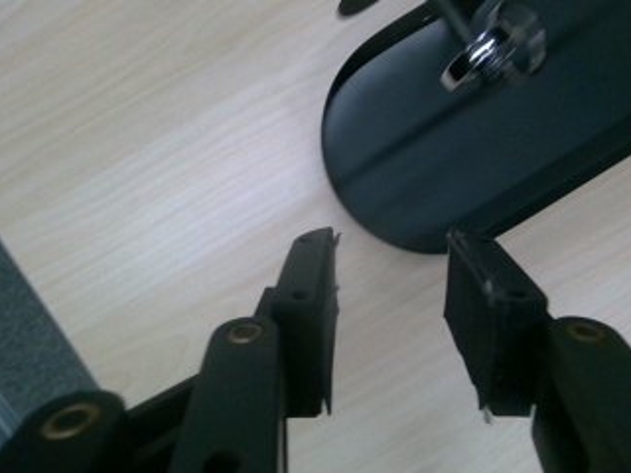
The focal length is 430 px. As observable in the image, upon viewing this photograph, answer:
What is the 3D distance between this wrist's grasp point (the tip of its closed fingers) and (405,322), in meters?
0.21

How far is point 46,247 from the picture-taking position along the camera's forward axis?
0.31m

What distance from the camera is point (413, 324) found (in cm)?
30.6

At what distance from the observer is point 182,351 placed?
31.4 cm

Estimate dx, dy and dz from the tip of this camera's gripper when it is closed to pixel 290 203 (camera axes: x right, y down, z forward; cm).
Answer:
(-3.6, -3.0, 19.2)

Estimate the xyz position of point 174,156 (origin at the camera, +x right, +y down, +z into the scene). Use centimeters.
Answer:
(-9.7, -5.5, 30.5)

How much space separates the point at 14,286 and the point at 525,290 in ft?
3.97

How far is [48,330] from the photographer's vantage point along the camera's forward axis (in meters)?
1.04

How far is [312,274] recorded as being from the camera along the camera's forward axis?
0.09 metres

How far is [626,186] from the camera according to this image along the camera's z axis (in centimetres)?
29.4

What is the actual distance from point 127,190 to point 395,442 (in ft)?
0.87

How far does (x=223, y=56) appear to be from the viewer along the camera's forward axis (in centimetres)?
29.9

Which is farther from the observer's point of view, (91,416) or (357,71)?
(357,71)

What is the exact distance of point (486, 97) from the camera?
0.959 feet

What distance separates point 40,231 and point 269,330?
0.30m

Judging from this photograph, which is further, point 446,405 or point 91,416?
point 446,405

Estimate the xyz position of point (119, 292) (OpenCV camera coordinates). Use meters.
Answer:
(-0.137, 0.040, 0.313)

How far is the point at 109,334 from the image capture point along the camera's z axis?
0.32m

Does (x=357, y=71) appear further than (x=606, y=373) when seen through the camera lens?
Yes

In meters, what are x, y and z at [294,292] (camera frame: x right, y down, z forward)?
(-0.004, 0.010, 0.080)

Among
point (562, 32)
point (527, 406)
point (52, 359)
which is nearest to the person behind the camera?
point (527, 406)

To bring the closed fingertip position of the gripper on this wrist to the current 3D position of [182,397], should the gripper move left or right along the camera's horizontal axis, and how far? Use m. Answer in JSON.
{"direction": "left", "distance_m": 0.039}

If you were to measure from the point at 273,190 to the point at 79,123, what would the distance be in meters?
0.14

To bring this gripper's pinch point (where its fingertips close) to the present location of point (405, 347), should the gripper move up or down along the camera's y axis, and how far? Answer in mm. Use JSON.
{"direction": "down", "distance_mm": 74}

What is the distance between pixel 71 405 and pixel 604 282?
1.129ft

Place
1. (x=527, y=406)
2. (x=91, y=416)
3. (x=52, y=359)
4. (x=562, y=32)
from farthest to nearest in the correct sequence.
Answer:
(x=52, y=359), (x=562, y=32), (x=527, y=406), (x=91, y=416)

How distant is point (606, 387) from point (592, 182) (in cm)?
29.5
